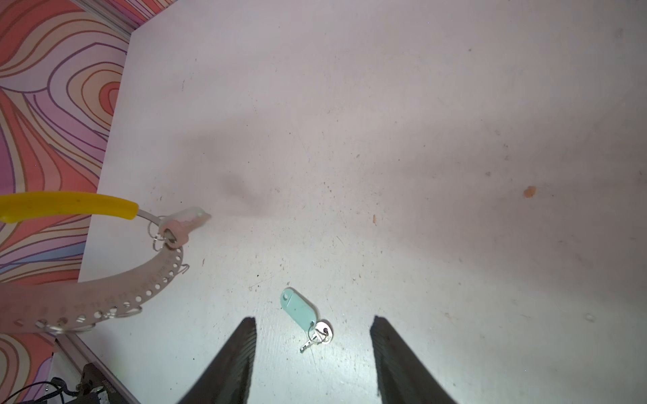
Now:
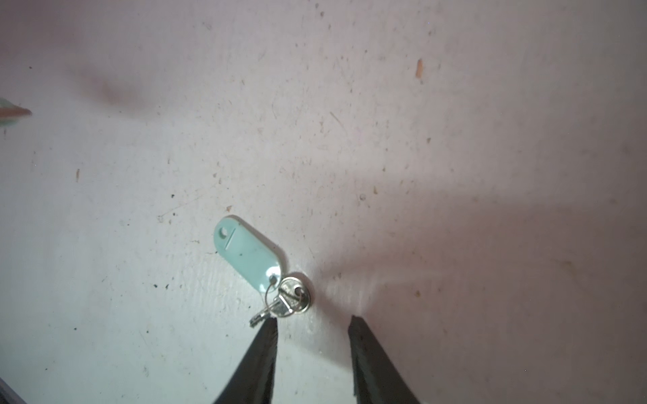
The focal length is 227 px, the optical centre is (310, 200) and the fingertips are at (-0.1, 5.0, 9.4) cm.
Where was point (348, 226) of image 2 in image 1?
[348, 294]
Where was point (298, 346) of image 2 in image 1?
[326, 364]
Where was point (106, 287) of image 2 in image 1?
[215, 330]
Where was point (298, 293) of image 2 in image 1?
[325, 331]
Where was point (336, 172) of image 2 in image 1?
[341, 266]
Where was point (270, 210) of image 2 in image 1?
[309, 285]
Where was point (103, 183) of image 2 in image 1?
[218, 267]
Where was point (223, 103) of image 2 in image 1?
[285, 228]
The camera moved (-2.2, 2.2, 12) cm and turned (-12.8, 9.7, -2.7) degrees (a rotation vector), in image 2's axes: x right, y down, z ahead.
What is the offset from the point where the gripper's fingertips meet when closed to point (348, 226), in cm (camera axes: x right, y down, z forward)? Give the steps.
In image 1: (348, 294)
Lens distortion: small
With the camera's turn undone = (348, 294) rotated by (12.8, -9.7, 2.7) degrees = (305, 239)
Parallax in x = 305 - 348 = -43 px
Pixels from centre = 305 - 310 = -5 px
Depth = (focal length * move right - pixels from centre * move ahead) / parallax = (227 * (-2.2) - (-5) * 12) / (-43) = (-499.4 - (-60)) / (-43) = -439.4 / (-43) = 10.2 cm
Right of the camera = (x - centre x) * depth / focal length = (348 - 310) * 10.2 / 227 = 1.7 cm
Down from the camera = (y - centre y) * depth / focal length = (226 - 200) * 10.2 / 227 = 1.2 cm
Offset = (right, down, depth) - fingertips = (1.7, 1.2, 10.2) - (-0.1, 5.0, 9.4) = (1.8, -3.8, 0.8) cm
Is that point where the fingertips would close? no
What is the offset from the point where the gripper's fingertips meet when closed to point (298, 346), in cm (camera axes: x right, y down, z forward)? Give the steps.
In image 1: (326, 364)
Lens distortion: small, but non-square pixels can throw off triangulation
Depth by eye ~ 11.7 cm
Right of the camera ~ -0.6 cm
Down from the camera ~ 7.1 cm
Offset = (right, down, depth) - fingertips = (-0.6, 7.1, 11.7) - (-0.1, 5.0, 9.4) = (-0.5, 2.1, 2.3) cm
Is that point where the fingertips would close? no
